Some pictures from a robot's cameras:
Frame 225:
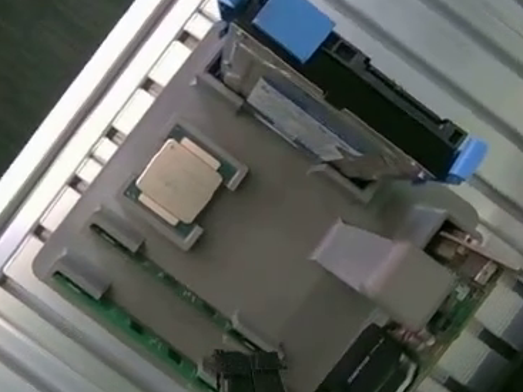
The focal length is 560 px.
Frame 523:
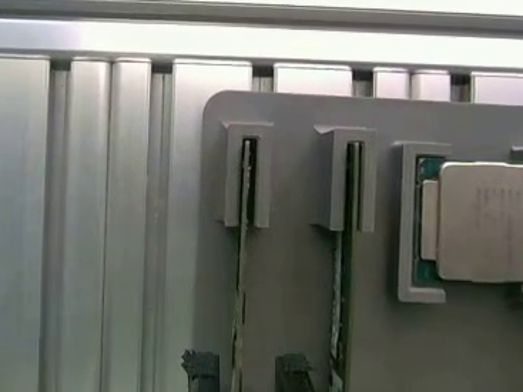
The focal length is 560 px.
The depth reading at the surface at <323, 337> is 8.6 inches.
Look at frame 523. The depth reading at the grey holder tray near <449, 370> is 8.8 inches.
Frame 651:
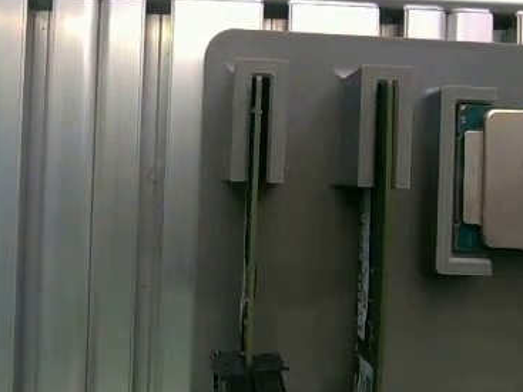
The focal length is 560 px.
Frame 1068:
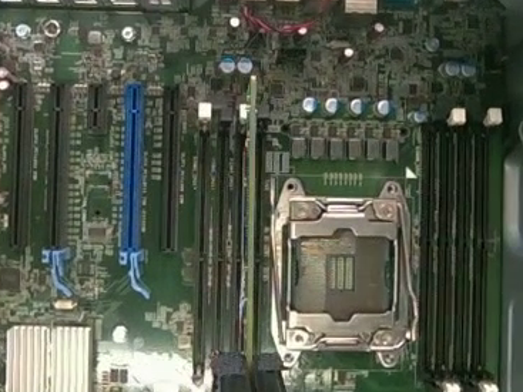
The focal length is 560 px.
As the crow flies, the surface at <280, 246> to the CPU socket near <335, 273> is 1.4 inches.
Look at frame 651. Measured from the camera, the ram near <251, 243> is 6.3 inches away.
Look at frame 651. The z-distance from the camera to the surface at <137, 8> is 7.2 inches.
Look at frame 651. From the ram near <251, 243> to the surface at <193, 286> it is 1.5 inches.
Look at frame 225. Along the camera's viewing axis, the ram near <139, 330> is 13.8 inches out.
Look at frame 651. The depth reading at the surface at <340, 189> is 7.2 inches.
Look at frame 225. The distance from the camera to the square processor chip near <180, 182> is 13.6 inches.
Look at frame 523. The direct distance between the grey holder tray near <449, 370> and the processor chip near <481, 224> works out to 2.3 inches.
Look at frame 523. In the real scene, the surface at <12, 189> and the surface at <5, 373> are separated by 2.8 inches, point to point.
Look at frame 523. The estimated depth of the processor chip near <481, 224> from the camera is 8.2 inches.
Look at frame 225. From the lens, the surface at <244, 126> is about 14.3 inches away.
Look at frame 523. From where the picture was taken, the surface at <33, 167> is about 8.4 inches away.
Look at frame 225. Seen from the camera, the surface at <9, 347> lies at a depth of 14.2 inches.
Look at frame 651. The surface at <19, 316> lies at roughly 7.3 inches from the camera.
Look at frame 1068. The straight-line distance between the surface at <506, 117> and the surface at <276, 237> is 5.8 inches.
